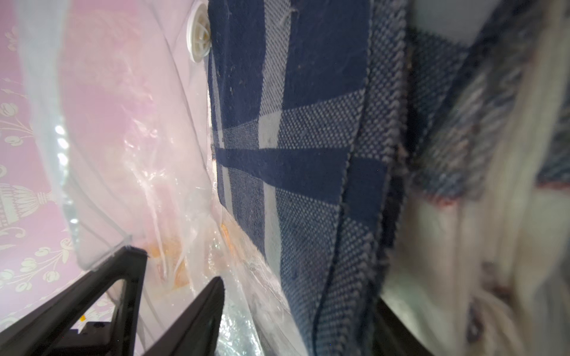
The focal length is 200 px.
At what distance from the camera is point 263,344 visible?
35.0cm

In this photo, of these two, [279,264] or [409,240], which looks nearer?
[409,240]

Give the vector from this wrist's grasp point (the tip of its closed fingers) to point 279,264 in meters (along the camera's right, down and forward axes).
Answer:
(-0.004, 0.002, 0.033)

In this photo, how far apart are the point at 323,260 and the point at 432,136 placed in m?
0.06

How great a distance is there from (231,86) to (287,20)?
9.4 cm

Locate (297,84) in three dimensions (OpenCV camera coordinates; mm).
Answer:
(7, -45, 106)

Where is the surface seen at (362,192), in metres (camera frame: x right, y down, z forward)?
(0.030, 0.006, 0.076)

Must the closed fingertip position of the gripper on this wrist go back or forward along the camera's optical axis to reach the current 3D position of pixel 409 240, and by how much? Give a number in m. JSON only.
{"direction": "back", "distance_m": 0.018}

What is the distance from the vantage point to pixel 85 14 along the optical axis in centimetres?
43.3

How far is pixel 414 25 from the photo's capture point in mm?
66

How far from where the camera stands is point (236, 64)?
173 mm

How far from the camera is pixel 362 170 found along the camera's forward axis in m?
0.08

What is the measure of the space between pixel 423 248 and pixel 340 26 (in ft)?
0.28

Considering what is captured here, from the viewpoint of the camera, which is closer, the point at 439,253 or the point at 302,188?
the point at 439,253

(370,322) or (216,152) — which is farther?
(216,152)

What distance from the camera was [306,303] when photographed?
9.6 cm

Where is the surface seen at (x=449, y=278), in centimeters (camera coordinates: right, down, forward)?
(5.8, 3.4, 7.0)

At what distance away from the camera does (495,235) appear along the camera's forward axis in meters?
0.07

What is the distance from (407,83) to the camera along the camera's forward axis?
0.225ft

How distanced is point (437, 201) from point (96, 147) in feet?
2.02

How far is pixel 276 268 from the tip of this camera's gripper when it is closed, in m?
0.04

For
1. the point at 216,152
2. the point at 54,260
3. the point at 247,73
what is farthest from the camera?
the point at 54,260

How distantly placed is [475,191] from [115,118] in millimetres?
630

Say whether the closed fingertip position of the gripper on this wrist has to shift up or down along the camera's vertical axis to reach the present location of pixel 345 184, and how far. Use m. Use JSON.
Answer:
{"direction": "up", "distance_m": 0.047}

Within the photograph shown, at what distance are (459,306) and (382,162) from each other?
2.14 inches

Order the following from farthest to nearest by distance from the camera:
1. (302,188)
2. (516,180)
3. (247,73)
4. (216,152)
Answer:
(216,152)
(247,73)
(302,188)
(516,180)

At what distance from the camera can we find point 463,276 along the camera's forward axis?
0.07m
